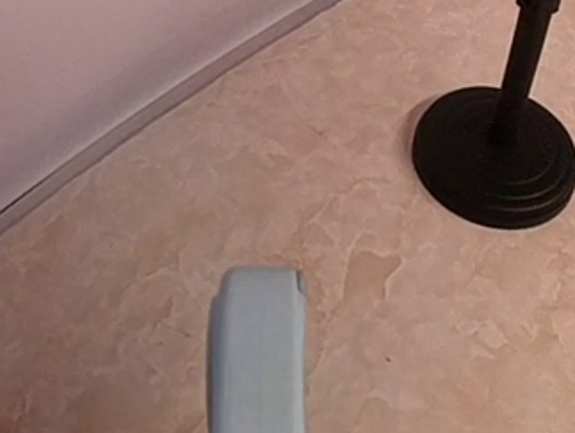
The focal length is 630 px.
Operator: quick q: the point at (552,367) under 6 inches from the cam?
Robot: No
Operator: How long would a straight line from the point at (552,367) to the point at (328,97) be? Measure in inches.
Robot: 9 inches
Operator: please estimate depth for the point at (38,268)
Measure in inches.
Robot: 15 inches
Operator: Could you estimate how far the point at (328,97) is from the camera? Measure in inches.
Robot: 18 inches
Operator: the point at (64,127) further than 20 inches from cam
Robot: No
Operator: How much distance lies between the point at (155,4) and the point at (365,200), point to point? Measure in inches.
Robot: 8 inches
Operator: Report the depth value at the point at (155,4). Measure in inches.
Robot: 17 inches
